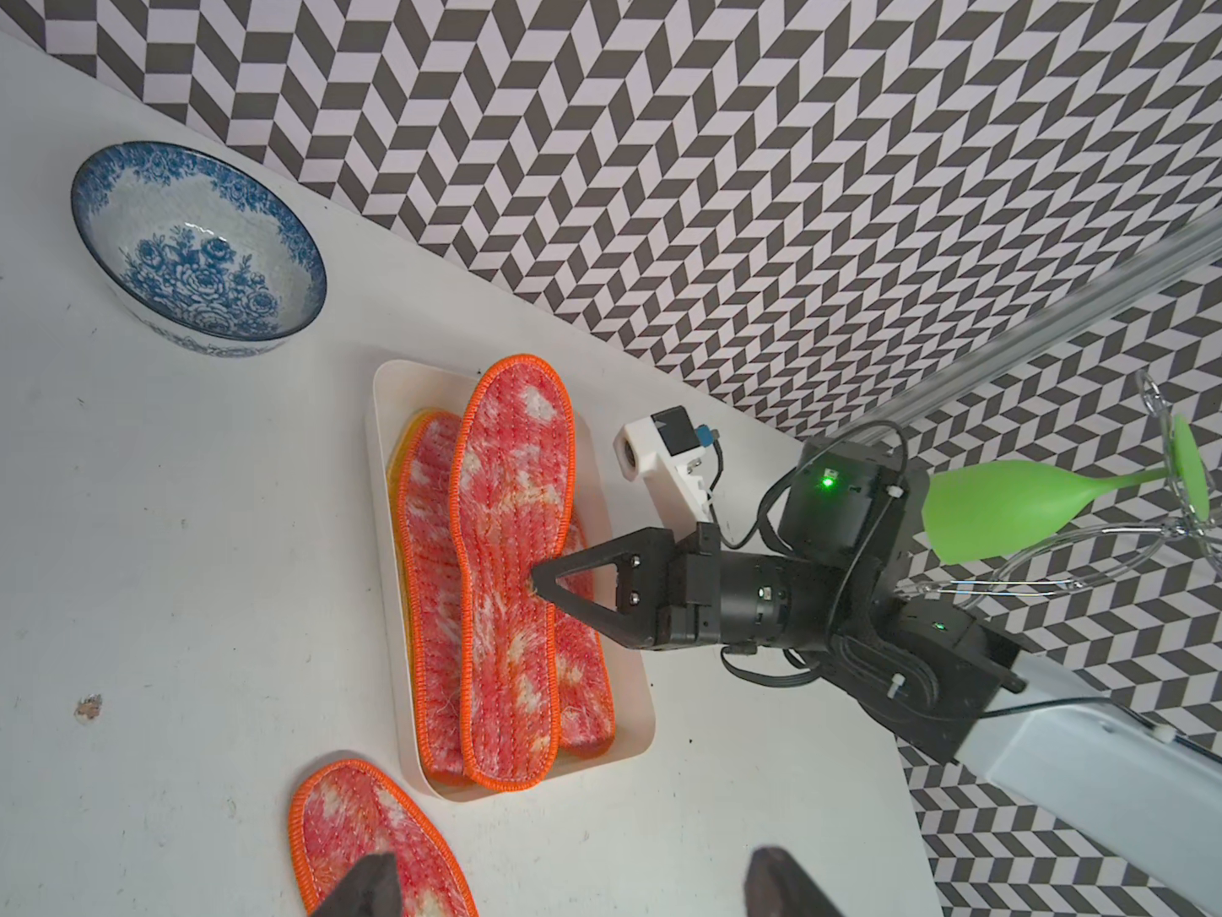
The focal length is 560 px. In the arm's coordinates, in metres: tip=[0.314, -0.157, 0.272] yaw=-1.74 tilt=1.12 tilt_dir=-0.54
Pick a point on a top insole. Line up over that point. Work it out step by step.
Top insole: pixel (510, 569)
Spot straight below the gripper: (215, 873)
Error right in the picture ≈ 0.119 m
Error up in the picture ≈ 0.159 m
Picture right, in the arm's axes = (cos(yaw), sin(yaw)) = (cos(-1.74), sin(-1.74)) = (-0.168, -0.986)
Picture up, in the arm's axes = (-sin(yaw), cos(yaw)) = (0.986, -0.168)
Move = error right * picture right + error up * picture up = 0.119 * (-0.168, -0.986) + 0.159 * (0.986, -0.168) = (0.137, -0.144) m
New position = tip + move = (0.314, -0.157) + (0.137, -0.144) = (0.451, -0.301) m
Distance to move = sqrt(0.137^2 + (-0.144)^2) = 0.199 m
Lined up before the move (within 0.02 m)? 0.199 >= 0.02, so no
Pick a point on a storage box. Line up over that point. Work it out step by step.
Storage box: pixel (383, 541)
Spot straight below the gripper: (215, 873)
Error right in the picture ≈ 0.052 m
Error up in the picture ≈ 0.180 m
Picture right, in the arm's axes = (cos(yaw), sin(yaw)) = (cos(-1.74), sin(-1.74)) = (-0.168, -0.986)
Picture up, in the arm's axes = (-sin(yaw), cos(yaw)) = (0.986, -0.168)
Move = error right * picture right + error up * picture up = 0.052 * (-0.168, -0.986) + 0.180 * (0.986, -0.168) = (0.169, -0.082) m
New position = tip + move = (0.314, -0.157) + (0.169, -0.082) = (0.483, -0.239) m
Distance to move = sqrt(0.169^2 + (-0.082)^2) = 0.188 m
Lined up before the move (within 0.02 m)? 0.188 >= 0.02, so no
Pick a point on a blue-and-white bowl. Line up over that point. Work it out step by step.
Blue-and-white bowl: pixel (199, 252)
Spot straight below the gripper: (215, 873)
Error right in the picture ≈ -0.100 m
Error up in the picture ≈ 0.331 m
Picture right, in the arm's axes = (cos(yaw), sin(yaw)) = (cos(-1.74), sin(-1.74)) = (-0.168, -0.986)
Picture up, in the arm's axes = (-sin(yaw), cos(yaw)) = (0.986, -0.168)
Move = error right * picture right + error up * picture up = -0.100 * (-0.168, -0.986) + 0.331 * (0.986, -0.168) = (0.343, 0.043) m
New position = tip + move = (0.314, -0.157) + (0.343, 0.043) = (0.657, -0.114) m
Distance to move = sqrt(0.343^2 + 0.043^2) = 0.346 m
Lined up before the move (within 0.02 m)? 0.346 >= 0.02, so no
